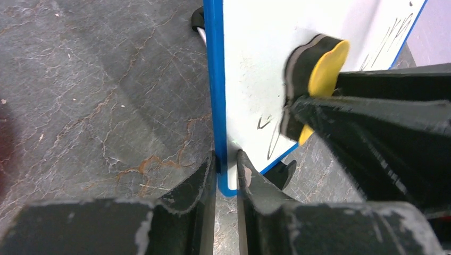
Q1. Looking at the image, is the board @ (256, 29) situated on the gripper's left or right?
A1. Right.

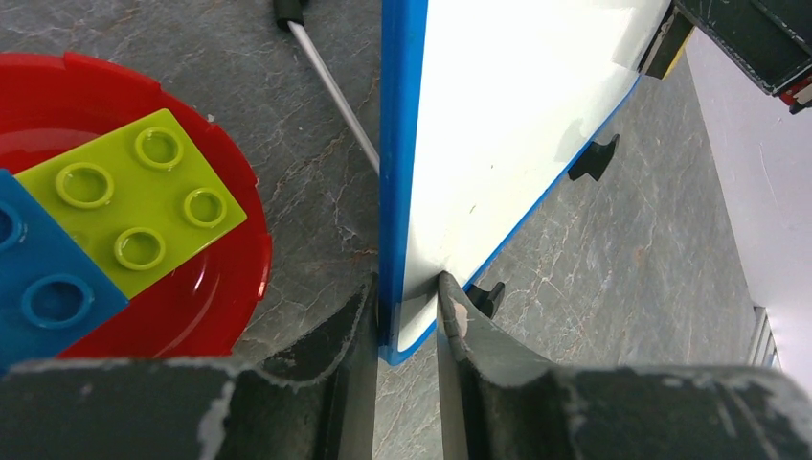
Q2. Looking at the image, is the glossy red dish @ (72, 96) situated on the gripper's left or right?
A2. Left.

